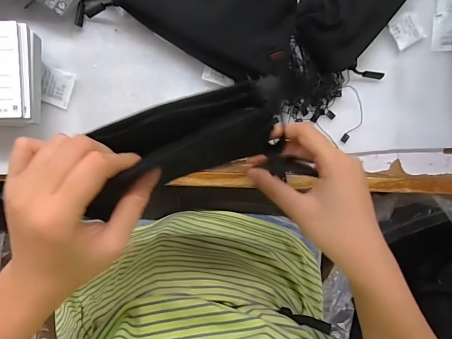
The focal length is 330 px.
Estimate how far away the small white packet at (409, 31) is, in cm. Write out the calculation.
Endpoints: (397, 15), (413, 45)
Actual size: about 4.0 cm
Apparent size = sqrt((413 - 397)^2 + (45 - 15)^2) = 34 px
Distance = focal length * actual size / apparent size = 330 * 4.0 / 34 = 38.8 cm
